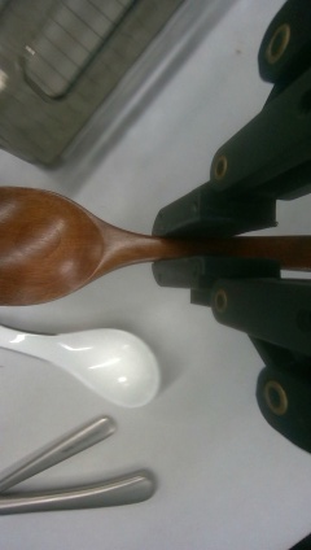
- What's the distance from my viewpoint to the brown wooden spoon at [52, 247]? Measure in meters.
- Depth: 0.080 meters.
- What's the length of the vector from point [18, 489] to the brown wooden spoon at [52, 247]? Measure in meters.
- That's roughly 0.199 meters.
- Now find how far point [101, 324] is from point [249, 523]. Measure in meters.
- The distance is about 0.148 meters.
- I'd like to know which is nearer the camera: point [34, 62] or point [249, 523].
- Point [34, 62] is the nearer one.
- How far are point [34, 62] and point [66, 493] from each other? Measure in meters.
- Approximately 0.238 meters.
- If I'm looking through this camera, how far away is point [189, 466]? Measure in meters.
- The depth is 0.172 meters.
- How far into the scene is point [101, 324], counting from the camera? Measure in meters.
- Roughly 0.175 meters from the viewpoint.
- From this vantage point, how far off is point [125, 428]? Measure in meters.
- I'd say 0.177 meters.
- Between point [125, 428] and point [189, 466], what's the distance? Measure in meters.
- Looks like 0.046 meters.
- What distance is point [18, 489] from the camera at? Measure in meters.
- The camera is 0.190 meters from point [18, 489].
